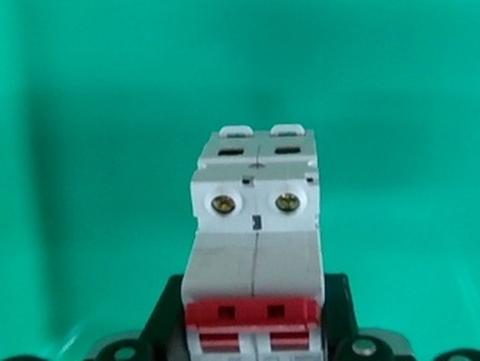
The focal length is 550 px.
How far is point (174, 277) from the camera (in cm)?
15.5
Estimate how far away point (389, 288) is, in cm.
27.9
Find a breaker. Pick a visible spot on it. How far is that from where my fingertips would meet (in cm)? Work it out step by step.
Where the fingertips would meet: pixel (257, 303), depth ≈ 16.4 cm
Breaker: pixel (254, 281), depth ≈ 14.1 cm
Ahead = object depth − fingertip depth = 14.1 − 16.4 = -2.3 cm
Right of the fingertips ≈ 0.1 cm
Down from the fingertips ≈ -1.4 cm
Straight-line distance = √(ahead² + right² + down²) = √((-2.3)² + 0.1² + (-1.4)²) = 2.7 cm
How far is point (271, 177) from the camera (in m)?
0.16
